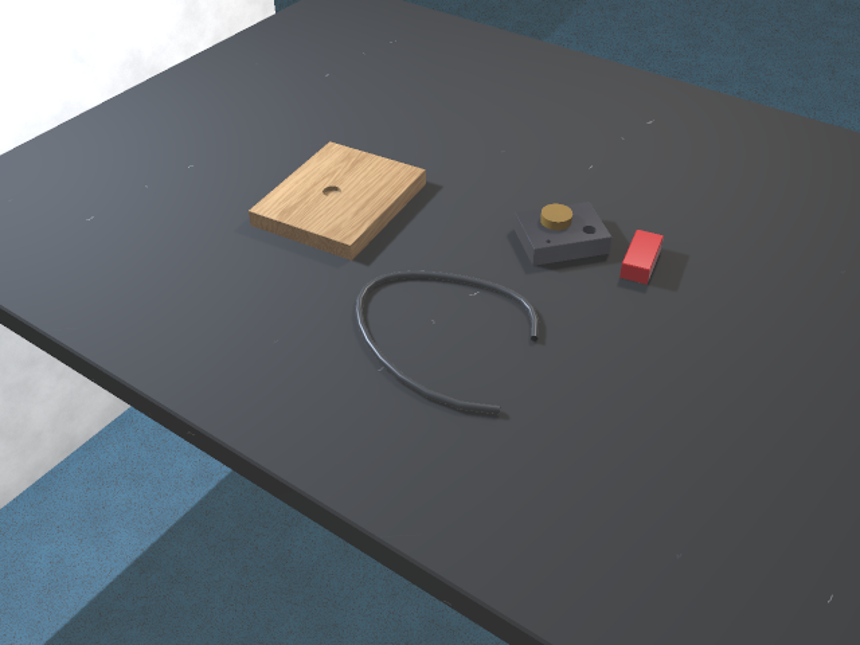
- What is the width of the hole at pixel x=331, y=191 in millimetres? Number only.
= 18
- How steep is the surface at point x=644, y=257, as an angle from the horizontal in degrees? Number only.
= 0
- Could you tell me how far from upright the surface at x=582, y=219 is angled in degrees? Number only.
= 88
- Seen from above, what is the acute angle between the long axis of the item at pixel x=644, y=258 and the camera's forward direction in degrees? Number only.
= 24
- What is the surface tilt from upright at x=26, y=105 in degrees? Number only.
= 0
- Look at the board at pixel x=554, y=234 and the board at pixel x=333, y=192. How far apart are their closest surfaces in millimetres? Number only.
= 112
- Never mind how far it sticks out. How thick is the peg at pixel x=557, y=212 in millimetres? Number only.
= 29
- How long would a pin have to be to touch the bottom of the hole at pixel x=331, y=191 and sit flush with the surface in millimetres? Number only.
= 5
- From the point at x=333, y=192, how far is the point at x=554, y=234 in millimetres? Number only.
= 225
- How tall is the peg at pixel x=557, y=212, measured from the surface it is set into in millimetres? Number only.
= 9
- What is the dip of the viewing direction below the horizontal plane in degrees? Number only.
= 43
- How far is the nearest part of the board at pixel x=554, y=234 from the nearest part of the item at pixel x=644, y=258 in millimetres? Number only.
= 18
